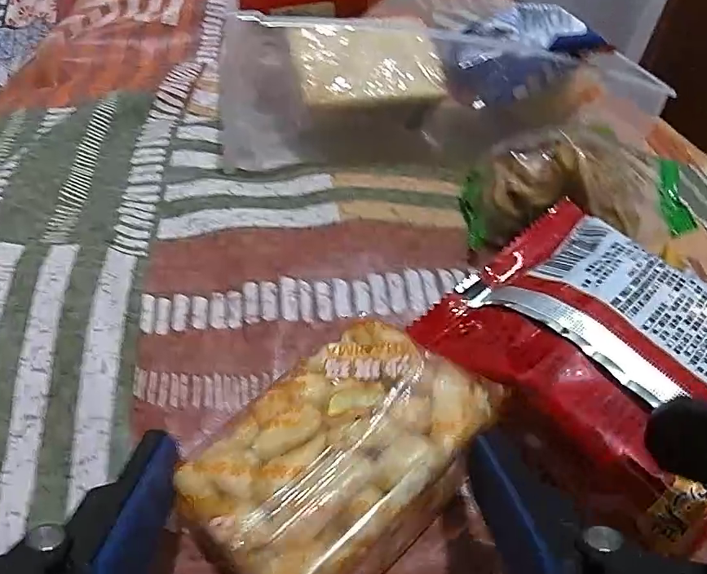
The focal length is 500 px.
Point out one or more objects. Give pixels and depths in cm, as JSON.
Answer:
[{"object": "patchwork quilt", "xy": [16, 272], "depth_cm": 15.9}]

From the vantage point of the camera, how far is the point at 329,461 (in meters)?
0.107

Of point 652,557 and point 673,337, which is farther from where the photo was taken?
point 673,337

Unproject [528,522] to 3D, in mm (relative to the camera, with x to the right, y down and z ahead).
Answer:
(32, 42, 79)

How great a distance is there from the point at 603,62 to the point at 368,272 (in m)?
0.221

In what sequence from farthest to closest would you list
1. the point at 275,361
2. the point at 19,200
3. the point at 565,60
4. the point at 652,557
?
the point at 565,60 > the point at 19,200 > the point at 275,361 > the point at 652,557

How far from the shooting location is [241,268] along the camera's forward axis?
18.6cm

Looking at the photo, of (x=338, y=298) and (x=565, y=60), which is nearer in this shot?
(x=338, y=298)

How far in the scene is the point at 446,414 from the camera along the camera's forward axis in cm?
11.7

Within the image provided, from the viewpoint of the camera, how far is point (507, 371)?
0.413 ft

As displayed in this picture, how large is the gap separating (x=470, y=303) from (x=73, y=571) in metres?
0.122

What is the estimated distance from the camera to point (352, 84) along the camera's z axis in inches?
8.56

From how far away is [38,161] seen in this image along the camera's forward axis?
7.84 inches

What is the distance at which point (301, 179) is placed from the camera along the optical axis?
0.757 ft

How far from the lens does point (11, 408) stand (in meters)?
0.129

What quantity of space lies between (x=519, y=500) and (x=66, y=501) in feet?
0.386

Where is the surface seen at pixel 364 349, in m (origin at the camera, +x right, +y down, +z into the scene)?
(0.003, 0.016, 0.129)

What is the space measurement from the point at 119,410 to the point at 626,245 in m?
0.166
